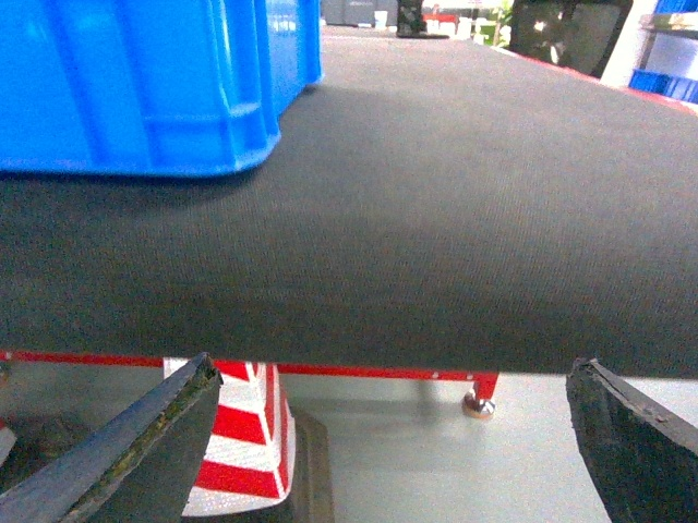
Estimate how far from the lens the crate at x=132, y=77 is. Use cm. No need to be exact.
18 centimetres
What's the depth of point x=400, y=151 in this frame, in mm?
280 millimetres
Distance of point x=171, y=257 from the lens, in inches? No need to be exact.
7 inches
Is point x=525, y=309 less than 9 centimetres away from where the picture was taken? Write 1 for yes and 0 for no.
0
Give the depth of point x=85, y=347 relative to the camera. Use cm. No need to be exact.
20 centimetres
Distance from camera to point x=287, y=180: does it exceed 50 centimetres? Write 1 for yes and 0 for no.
0
